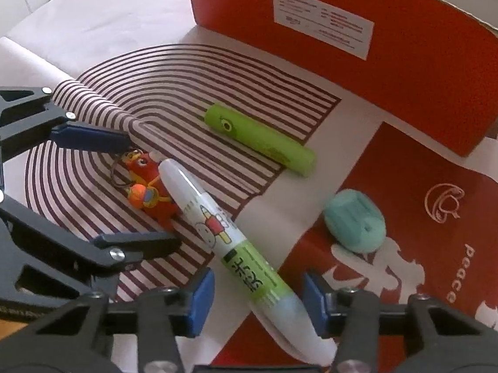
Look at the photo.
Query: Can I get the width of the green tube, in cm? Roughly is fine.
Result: 2 centimeters.
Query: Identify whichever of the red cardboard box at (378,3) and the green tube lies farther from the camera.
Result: The green tube.
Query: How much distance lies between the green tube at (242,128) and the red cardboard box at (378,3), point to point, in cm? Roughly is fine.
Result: 12 centimeters.
